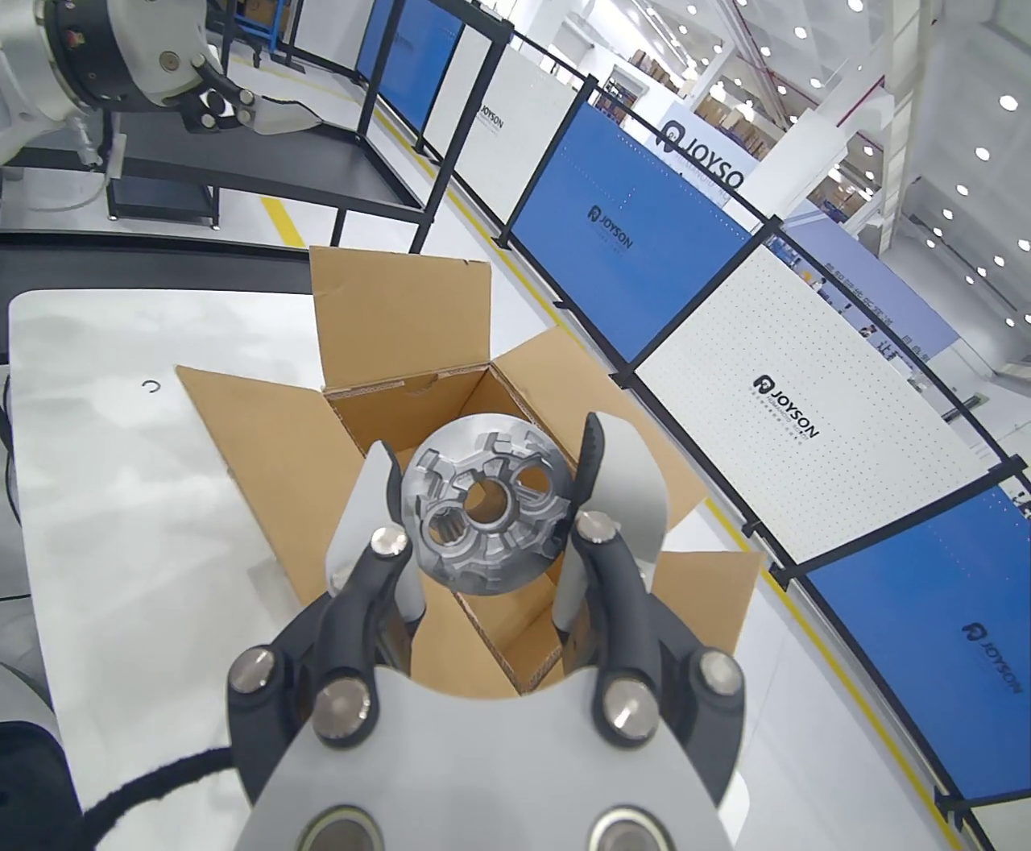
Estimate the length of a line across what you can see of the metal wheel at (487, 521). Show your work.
Actual size ≈ 5.4 cm
Endpoints: (487, 413), (487, 595)
Size in pixels = 595 - 413 = 182 px
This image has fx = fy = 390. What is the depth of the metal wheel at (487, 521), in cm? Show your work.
Depth = focal length * actual size / size in pixels = 390 * 5.4 / 182 = 11.6 cm
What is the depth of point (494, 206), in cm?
282.5
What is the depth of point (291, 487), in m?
0.258
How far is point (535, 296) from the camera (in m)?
2.564
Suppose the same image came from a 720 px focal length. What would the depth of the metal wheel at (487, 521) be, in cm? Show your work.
Depth = focal length * actual size / size in pixels = 720 * 5.4 / 182 = 21.4 cm
